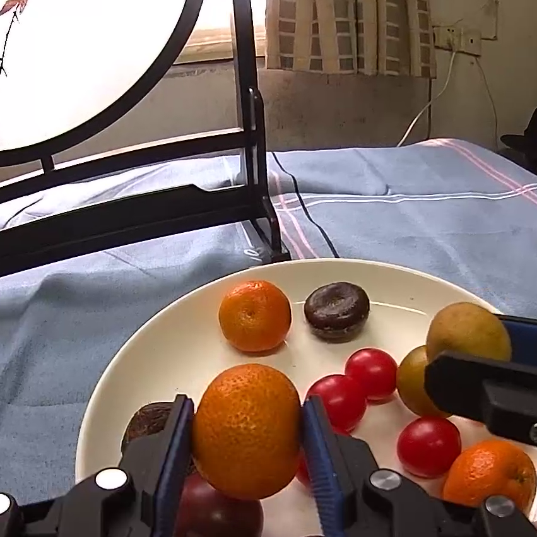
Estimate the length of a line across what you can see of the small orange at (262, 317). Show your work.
Real size ≈ 4.4 cm
Opposite edges: (218, 317), (291, 317)
Size in pixels = 291 - 218 = 73 px
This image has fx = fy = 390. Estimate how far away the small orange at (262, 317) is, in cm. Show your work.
Depth = focal length · real size / size in pixels = 390 · 4.4 / 73 = 23.5 cm
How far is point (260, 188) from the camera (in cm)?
31.3
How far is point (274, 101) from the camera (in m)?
0.91
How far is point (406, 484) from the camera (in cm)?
7.4
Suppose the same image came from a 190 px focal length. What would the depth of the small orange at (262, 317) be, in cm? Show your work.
Depth = focal length · real size / size in pixels = 190 · 4.4 / 73 = 11.5 cm
